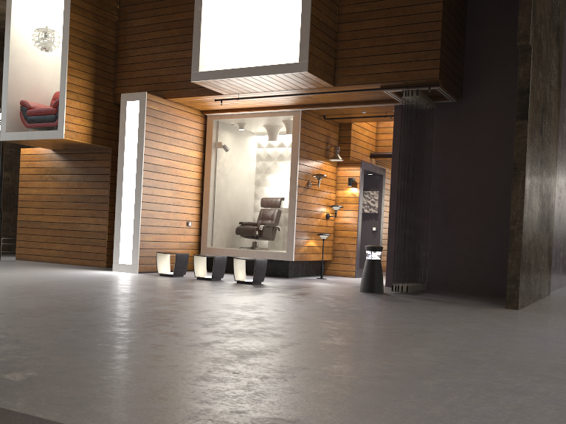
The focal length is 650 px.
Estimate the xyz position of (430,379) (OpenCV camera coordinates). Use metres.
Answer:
(0.83, 0.94, 3.65)

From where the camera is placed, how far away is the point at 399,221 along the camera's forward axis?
380 inches

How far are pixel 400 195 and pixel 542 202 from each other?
203 centimetres

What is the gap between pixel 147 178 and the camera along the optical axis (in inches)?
442

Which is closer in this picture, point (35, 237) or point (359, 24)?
point (359, 24)

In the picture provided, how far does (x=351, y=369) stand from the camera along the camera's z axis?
151 inches

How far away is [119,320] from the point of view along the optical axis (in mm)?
5342

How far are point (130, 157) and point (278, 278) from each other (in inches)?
131

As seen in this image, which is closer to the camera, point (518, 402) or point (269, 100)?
point (518, 402)

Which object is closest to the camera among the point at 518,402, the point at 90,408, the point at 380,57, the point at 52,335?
the point at 90,408

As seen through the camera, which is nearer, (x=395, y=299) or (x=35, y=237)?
(x=395, y=299)

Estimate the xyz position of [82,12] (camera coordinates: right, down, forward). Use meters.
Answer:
(-3.47, -3.45, 11.40)

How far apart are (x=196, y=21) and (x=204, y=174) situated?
3303 mm

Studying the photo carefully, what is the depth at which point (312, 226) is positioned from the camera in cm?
1226

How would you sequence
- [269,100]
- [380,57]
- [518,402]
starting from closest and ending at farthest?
1. [518,402]
2. [380,57]
3. [269,100]

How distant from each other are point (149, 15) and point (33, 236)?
16.0ft

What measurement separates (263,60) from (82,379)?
29.7 ft

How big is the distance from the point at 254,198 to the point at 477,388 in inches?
422

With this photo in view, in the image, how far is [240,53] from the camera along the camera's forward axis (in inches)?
437

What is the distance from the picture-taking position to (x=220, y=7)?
1055 centimetres

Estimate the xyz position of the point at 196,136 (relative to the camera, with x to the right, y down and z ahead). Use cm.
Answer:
(-163, -142, 1242)

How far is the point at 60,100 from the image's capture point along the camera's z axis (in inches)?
439

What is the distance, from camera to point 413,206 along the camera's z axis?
31.6 ft
